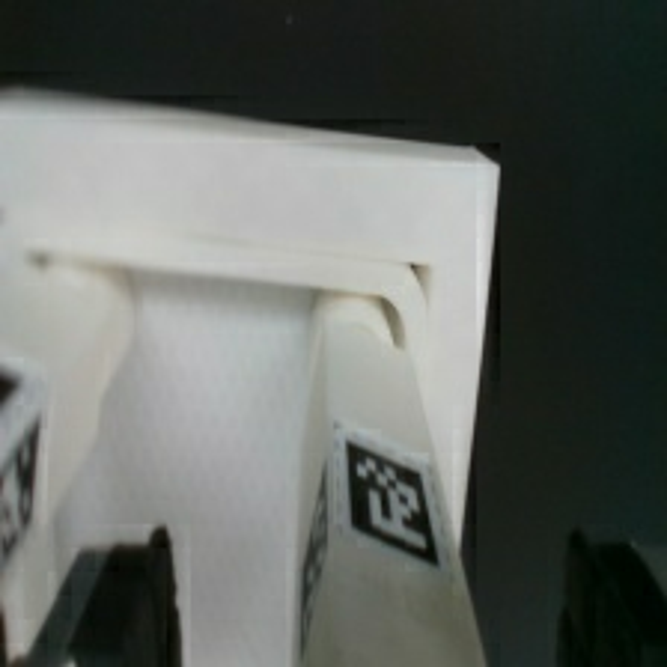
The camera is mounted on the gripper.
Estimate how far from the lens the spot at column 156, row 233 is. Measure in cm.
Looks like 15.7 cm.

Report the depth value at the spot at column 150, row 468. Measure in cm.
Depth: 20.2 cm.

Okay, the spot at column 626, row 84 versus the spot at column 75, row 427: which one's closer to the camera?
Going with the spot at column 75, row 427.

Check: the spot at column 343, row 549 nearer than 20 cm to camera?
Yes.

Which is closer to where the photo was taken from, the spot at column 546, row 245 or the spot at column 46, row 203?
The spot at column 46, row 203 is the nearer one.

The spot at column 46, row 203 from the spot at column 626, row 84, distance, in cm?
About 21.2 cm.

